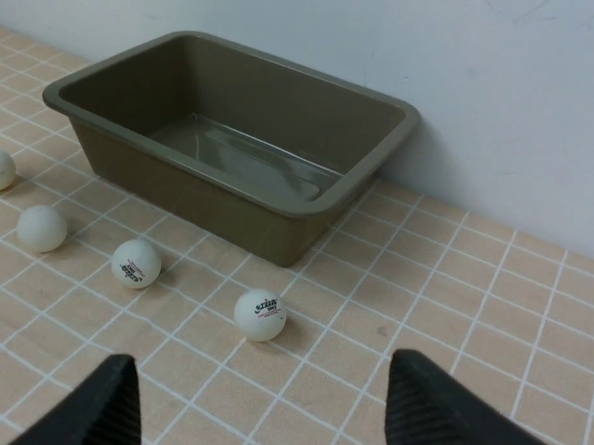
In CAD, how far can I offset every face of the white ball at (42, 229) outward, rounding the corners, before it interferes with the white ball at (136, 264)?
~6.2 centimetres.
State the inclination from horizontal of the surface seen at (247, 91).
~81 deg.
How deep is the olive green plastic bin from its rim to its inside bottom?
~8.9 centimetres.
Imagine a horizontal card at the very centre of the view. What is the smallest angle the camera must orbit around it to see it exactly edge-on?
~38 deg.
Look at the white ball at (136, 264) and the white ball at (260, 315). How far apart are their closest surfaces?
~7.5 centimetres.
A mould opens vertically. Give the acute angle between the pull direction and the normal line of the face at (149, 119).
~77 deg.
